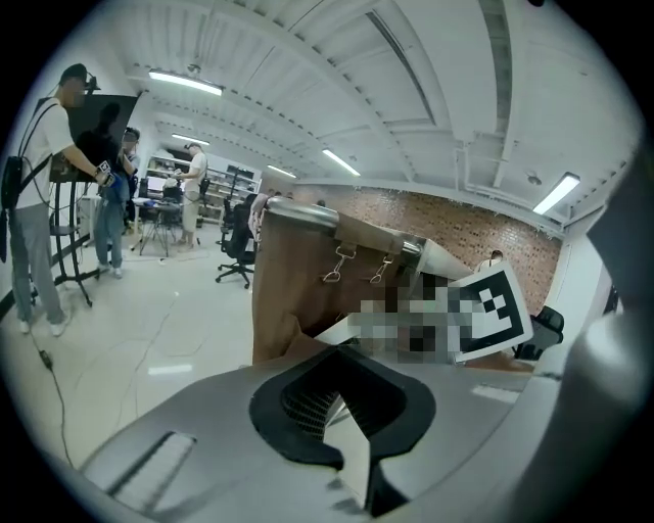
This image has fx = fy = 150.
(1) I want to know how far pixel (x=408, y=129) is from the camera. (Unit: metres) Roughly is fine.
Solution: It's 1.68 m away.
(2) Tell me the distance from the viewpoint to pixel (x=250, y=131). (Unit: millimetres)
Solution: Looks like 2924 mm.
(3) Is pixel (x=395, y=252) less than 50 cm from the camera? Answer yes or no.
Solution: yes
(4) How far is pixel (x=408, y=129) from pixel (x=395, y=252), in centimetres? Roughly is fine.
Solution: I get 261 cm.
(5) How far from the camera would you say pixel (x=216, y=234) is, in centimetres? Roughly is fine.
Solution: 347 cm from the camera.
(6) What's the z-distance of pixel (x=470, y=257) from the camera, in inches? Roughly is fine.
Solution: Depth: 89 in.
